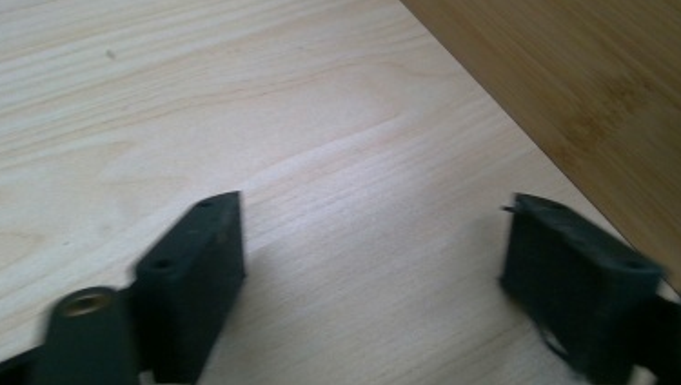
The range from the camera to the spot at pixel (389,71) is 0.141 metres.
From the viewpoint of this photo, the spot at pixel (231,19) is 0.156 metres away.
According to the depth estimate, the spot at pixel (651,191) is 0.096 metres from the camera.
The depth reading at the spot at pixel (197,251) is 0.069 metres.
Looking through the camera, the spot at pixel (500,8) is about 0.116 metres away.
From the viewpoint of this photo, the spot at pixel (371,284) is 0.103 metres away.
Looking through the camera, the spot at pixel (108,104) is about 0.134 metres away.
